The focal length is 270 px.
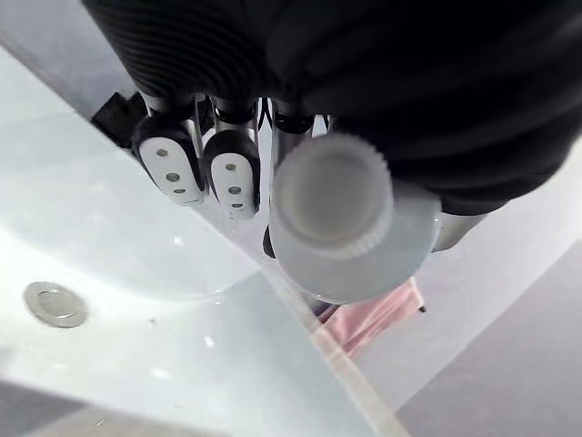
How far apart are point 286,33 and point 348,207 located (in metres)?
0.04

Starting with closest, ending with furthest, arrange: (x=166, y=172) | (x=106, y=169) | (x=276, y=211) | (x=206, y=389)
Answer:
(x=276, y=211)
(x=166, y=172)
(x=106, y=169)
(x=206, y=389)

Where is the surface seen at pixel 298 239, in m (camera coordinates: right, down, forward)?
(0.000, 0.004, 0.075)

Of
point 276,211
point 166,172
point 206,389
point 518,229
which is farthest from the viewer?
point 518,229

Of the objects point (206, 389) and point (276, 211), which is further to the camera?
point (206, 389)

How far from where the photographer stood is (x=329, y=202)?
6.6cm

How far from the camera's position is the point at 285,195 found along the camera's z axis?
0.07 metres

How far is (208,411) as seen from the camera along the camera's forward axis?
0.983 feet

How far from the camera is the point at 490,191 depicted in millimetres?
62

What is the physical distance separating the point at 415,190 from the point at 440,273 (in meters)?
0.79

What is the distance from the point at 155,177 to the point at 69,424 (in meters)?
0.24

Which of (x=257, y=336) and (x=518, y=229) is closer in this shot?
(x=257, y=336)

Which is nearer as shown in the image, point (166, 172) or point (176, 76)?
point (176, 76)

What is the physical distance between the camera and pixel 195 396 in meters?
0.31

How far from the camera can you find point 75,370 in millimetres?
250

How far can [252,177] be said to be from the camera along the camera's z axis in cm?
10.2

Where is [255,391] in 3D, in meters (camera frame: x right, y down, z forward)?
(-0.049, 0.193, 0.316)

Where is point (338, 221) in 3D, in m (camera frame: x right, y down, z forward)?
(0.011, -0.001, 0.070)

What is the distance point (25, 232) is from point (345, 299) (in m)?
0.31

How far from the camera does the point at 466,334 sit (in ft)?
2.81

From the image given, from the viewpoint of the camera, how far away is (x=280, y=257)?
82 mm

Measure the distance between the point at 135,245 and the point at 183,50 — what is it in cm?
29.6
